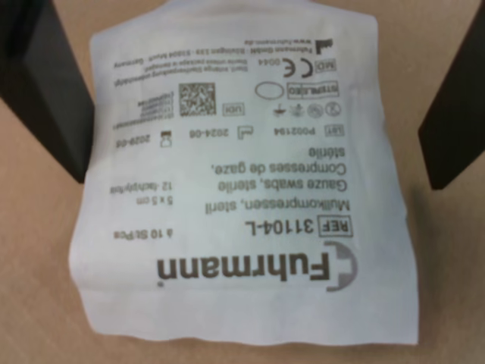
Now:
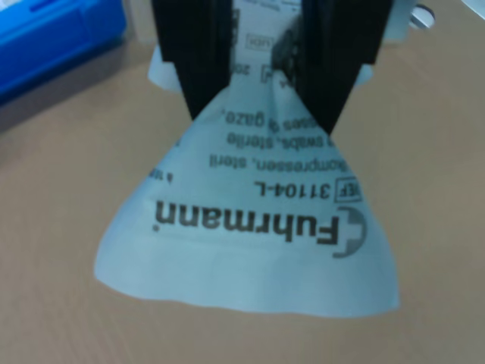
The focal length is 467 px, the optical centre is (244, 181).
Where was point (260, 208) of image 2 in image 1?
moved
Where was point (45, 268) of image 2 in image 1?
out of view
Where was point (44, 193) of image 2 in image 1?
out of view
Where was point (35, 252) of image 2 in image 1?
out of view
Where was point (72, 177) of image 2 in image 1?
out of view
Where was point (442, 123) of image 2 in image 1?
out of view
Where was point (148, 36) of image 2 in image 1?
out of view
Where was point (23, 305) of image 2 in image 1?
out of view
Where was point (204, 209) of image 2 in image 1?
moved
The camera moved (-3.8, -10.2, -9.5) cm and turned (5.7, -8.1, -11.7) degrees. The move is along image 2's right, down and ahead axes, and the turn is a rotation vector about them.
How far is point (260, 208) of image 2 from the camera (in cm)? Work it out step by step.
Match in image 1: it moved, so can't triangulate
Depth by eye ≈ 9.4 cm
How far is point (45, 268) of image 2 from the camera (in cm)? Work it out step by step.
Match in image 1: out of view, so can't triangulate
Depth by eye ≈ 26.8 cm
